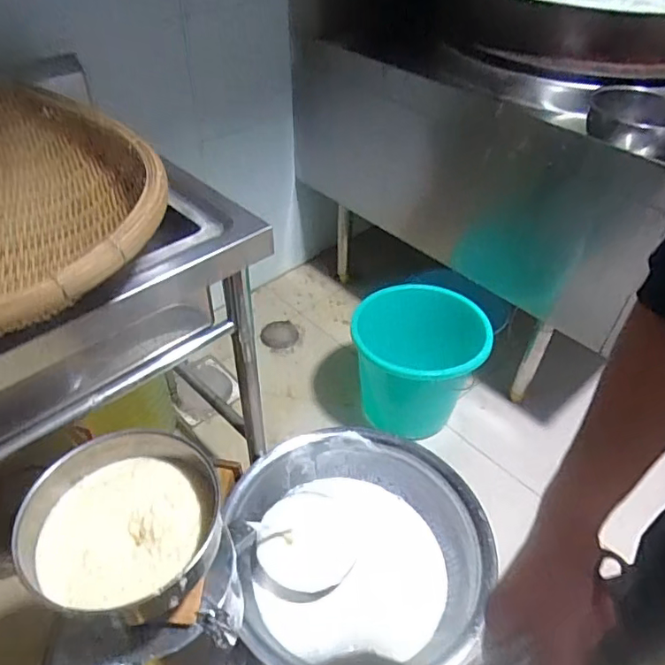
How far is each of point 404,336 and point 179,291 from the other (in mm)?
686

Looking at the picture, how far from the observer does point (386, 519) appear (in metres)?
1.284

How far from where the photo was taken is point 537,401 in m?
1.576

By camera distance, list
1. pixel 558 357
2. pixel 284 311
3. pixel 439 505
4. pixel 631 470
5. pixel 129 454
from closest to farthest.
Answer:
pixel 631 470, pixel 129 454, pixel 439 505, pixel 558 357, pixel 284 311

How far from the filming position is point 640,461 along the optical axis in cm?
46.0

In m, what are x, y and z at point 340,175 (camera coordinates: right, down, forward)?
(0.023, -0.458, 1.622)

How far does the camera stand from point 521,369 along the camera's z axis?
152.7 centimetres

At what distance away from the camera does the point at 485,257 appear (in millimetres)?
1310

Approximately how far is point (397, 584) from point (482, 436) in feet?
1.738

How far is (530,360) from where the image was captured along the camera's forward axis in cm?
146.9

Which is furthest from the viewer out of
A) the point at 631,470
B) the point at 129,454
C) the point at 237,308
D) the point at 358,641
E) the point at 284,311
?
the point at 284,311

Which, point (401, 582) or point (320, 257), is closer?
point (401, 582)

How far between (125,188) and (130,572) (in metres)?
0.520

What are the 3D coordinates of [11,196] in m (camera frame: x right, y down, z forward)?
(-0.506, -0.214, 0.856)

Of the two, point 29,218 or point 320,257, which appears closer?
point 29,218

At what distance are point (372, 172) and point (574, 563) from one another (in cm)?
134.7

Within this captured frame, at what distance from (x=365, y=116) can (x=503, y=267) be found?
543mm

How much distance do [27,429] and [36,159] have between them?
43.4 centimetres

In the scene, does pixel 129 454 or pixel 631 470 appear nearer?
pixel 631 470

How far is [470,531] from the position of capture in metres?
1.190

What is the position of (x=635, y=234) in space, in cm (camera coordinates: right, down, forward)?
(68.3, -21.9, 127.1)

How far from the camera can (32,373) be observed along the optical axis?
66.2cm

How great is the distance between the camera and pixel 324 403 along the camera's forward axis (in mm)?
1590
